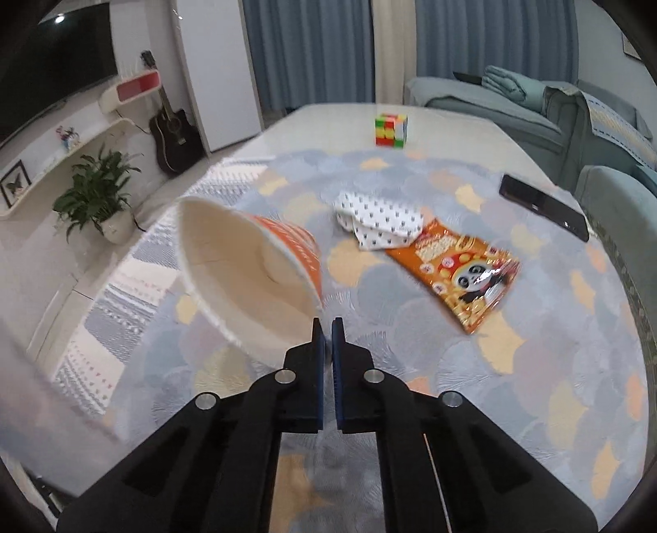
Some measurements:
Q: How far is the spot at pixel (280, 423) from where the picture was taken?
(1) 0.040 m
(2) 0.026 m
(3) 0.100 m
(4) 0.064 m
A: 4
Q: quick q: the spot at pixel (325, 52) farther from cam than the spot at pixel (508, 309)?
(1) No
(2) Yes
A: 2
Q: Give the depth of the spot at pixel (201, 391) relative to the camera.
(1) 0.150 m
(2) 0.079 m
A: 1
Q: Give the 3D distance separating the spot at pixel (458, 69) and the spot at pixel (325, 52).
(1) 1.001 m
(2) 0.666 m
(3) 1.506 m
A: 1
